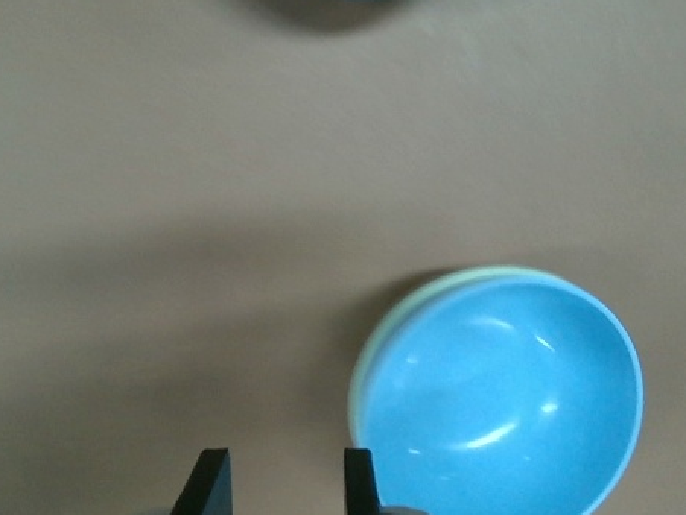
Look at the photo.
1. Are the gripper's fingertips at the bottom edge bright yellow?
No, they're black.
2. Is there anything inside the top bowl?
No, the top bowl is empty.
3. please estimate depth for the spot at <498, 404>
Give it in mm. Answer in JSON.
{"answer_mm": 319}
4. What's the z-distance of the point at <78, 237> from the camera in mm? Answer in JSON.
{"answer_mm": 303}
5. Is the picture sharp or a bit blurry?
A bit blurry and soft.
